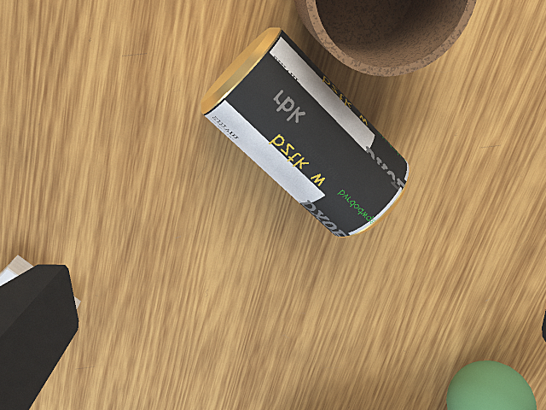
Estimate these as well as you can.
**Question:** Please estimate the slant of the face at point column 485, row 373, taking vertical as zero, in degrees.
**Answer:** 1

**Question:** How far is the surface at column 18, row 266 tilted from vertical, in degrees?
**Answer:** 0

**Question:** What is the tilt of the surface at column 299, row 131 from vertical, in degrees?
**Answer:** 86

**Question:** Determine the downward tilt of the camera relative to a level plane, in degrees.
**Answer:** 67

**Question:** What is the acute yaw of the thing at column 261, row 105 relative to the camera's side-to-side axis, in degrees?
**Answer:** 45

